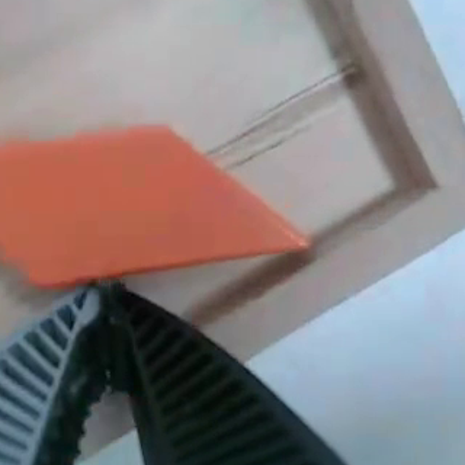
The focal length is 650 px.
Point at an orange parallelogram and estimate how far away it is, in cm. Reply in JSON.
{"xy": [95, 204], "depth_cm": 11.5}
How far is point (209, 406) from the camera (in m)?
0.092
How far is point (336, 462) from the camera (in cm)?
8.3
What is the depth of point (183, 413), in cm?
9.1
